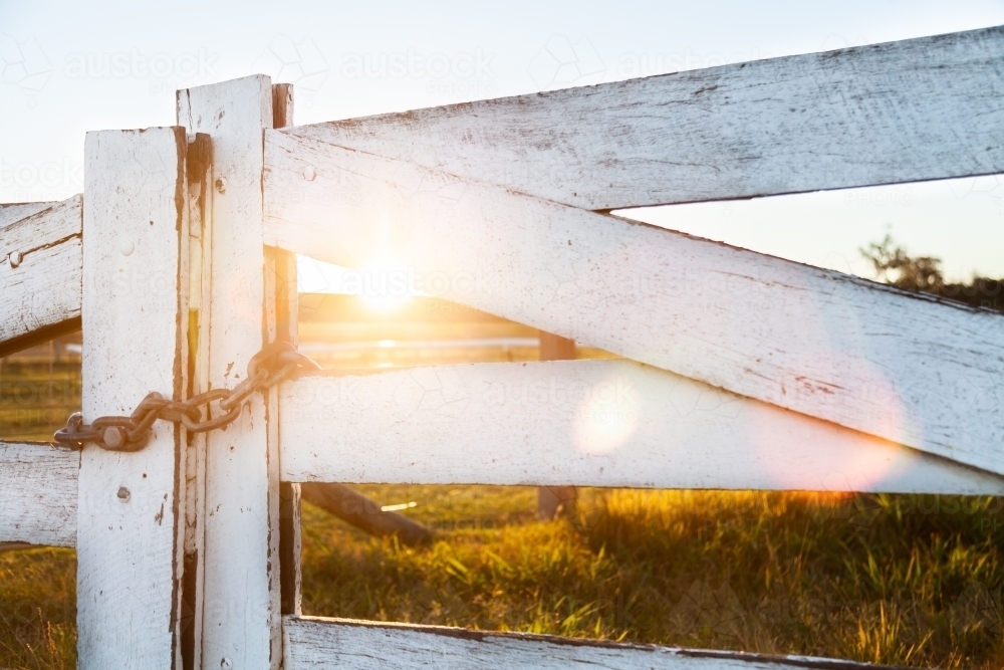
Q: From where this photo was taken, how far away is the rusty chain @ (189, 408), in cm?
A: 109.7 cm
